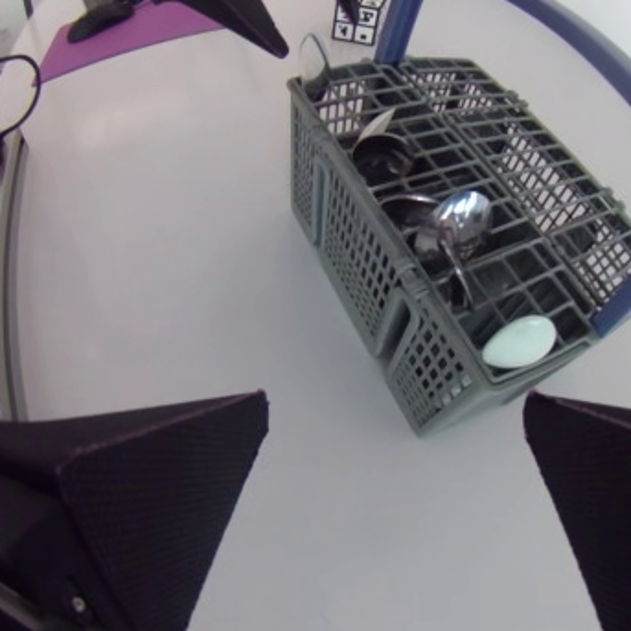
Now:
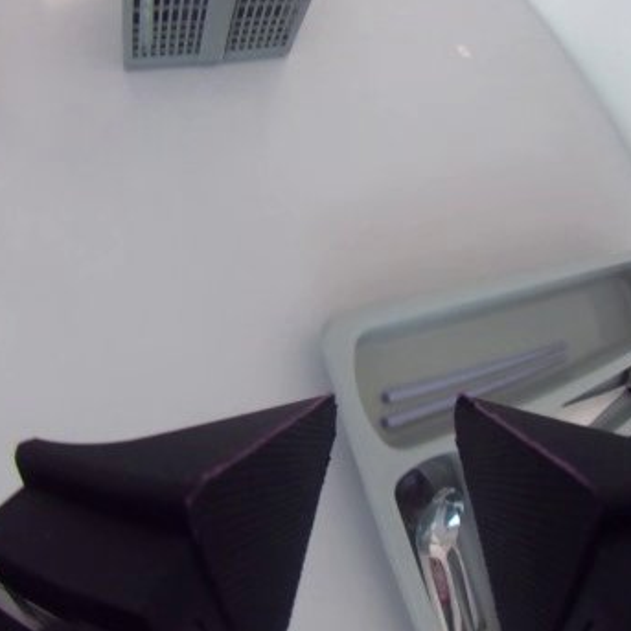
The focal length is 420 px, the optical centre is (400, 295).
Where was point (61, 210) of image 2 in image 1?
[445, 624]
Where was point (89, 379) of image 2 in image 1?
out of view
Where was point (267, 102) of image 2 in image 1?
hidden
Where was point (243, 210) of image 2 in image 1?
hidden
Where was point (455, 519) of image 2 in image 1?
out of view
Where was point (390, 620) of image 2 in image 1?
out of view
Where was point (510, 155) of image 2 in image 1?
out of view
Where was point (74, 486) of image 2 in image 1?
on the gripper
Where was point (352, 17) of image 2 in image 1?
hidden
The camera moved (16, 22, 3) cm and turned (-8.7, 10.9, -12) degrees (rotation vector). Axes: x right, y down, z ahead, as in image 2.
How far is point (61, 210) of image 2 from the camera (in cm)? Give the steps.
Match in image 1: (445, 624)
Lens distortion: too large to triangulate
Depth ≈ 19.4 cm
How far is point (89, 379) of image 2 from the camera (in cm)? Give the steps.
Match in image 1: out of view, so can't triangulate
Depth ≈ 18.0 cm
